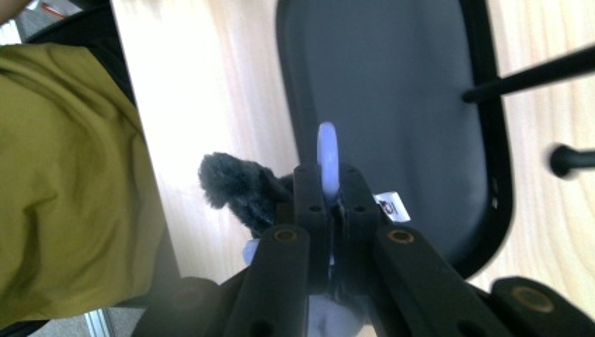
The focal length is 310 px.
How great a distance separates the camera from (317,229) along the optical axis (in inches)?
3.08

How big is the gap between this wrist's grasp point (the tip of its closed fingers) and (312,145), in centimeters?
16.4

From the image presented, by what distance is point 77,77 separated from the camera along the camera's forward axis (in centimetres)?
38.0

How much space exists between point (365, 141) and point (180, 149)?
0.583 ft

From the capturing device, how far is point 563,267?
25.3 cm

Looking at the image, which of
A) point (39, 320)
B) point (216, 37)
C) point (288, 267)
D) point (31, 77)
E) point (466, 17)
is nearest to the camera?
point (288, 267)

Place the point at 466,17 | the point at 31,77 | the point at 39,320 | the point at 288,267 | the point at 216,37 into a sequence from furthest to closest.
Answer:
the point at 39,320 → the point at 31,77 → the point at 216,37 → the point at 466,17 → the point at 288,267

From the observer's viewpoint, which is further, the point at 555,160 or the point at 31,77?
the point at 31,77

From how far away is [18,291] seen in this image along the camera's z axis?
377 mm

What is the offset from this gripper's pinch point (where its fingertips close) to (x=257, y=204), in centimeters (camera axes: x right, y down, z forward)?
(-2.3, 0.7, 0.0)

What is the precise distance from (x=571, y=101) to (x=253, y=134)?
0.859 feet

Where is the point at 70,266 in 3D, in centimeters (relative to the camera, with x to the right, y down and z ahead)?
(-27.1, 11.7, 36.2)

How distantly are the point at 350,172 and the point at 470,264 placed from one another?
0.20 meters

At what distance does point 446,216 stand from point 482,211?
0.03m

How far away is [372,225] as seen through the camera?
7.9cm

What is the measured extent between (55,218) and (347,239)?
38.7 cm

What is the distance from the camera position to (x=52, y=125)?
33.6cm

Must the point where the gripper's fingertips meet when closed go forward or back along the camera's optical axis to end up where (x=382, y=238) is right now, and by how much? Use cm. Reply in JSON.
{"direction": "back", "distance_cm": 4.1}

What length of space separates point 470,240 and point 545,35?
17.1 cm

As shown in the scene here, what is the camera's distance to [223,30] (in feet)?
0.91

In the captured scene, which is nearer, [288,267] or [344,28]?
[288,267]

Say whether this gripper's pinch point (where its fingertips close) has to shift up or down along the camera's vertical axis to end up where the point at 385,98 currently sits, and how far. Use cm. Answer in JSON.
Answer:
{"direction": "up", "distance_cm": 6.5}

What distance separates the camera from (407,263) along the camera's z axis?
62mm

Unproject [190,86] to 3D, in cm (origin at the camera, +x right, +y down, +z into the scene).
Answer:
(-10.2, -7.8, 28.9)

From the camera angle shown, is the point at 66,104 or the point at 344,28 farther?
the point at 66,104

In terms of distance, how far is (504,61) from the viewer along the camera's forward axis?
0.787 ft

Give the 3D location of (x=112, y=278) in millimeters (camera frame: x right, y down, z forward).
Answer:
(-238, 143, 391)
